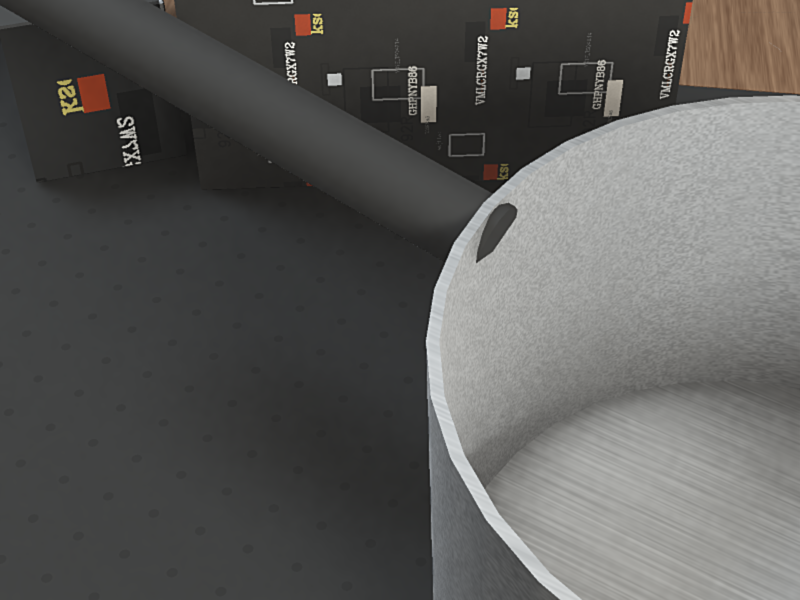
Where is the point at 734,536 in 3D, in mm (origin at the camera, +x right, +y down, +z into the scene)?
(100, 71, 396)

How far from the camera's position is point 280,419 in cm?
43.7

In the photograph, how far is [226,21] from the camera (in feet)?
1.55

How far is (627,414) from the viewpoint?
0.43 m

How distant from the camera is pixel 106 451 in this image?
16.83 inches

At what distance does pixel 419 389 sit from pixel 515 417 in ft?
0.16

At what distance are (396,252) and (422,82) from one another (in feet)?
0.21

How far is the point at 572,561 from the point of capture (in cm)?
39.0

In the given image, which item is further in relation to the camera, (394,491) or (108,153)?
(108,153)

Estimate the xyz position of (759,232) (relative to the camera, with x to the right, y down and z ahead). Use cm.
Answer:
(10.9, -2.0, 39.9)

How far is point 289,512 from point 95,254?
14.5 cm

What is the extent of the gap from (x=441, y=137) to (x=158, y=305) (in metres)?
0.13

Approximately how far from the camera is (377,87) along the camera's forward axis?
0.49 metres

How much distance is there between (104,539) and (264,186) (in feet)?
0.57

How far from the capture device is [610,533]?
39.8 cm

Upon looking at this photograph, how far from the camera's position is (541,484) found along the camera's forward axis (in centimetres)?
41.1

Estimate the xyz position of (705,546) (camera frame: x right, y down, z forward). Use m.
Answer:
(0.091, 0.074, 0.394)

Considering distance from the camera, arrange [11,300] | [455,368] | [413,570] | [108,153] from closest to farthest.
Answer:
[455,368]
[413,570]
[11,300]
[108,153]

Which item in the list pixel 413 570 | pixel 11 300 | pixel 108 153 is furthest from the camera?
pixel 108 153

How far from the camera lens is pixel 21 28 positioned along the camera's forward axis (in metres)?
0.48

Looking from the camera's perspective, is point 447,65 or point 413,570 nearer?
point 413,570

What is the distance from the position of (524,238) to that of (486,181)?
171mm

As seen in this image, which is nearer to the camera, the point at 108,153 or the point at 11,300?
the point at 11,300
